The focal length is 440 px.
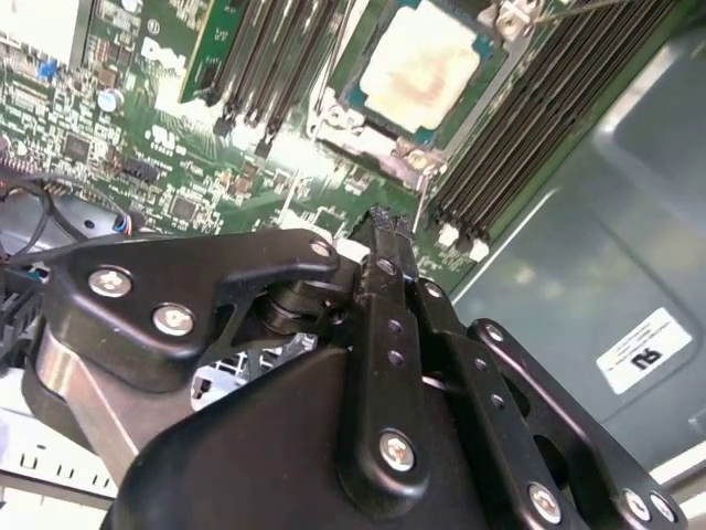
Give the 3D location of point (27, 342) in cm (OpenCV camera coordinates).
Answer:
(-17.0, 4.2, 22.7)

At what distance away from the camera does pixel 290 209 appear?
240mm

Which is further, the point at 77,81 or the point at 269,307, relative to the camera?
the point at 77,81

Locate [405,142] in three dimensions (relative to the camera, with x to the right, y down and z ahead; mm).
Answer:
(27, -59, 216)

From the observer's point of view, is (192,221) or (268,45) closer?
(268,45)

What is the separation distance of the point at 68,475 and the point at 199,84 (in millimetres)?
222

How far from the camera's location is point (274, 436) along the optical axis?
0.063m

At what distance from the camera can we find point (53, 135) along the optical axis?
21.5 centimetres

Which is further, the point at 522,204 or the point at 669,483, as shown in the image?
the point at 522,204

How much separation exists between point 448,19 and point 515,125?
60mm

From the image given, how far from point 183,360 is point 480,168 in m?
0.192

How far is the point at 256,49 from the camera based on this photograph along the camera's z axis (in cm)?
19.1

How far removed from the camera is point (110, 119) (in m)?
0.212

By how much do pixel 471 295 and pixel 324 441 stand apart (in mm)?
203

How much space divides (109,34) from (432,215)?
0.171 metres

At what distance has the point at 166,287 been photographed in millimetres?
75

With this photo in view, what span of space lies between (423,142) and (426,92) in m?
0.025

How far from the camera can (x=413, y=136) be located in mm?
211

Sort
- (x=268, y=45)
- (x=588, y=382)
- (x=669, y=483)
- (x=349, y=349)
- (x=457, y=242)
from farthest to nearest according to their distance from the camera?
(x=457, y=242) > (x=268, y=45) > (x=588, y=382) > (x=669, y=483) > (x=349, y=349)

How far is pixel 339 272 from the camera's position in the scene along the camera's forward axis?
118 millimetres

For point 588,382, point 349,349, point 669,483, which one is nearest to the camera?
point 349,349

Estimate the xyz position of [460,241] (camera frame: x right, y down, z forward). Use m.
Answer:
(0.058, -0.012, 0.232)

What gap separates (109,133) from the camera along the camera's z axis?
0.706 ft
